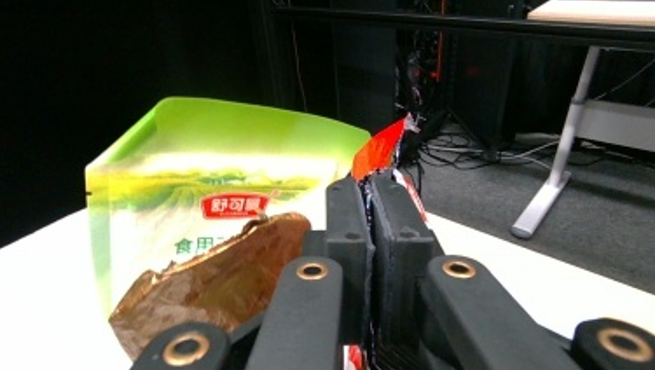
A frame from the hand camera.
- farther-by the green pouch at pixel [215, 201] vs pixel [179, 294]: 85 millimetres
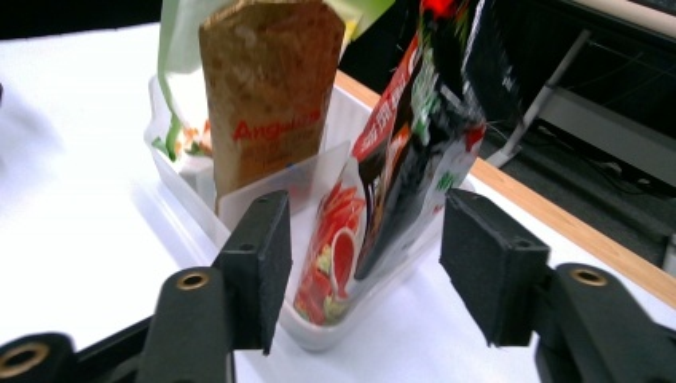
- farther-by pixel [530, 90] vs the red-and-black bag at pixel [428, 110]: 1737 millimetres
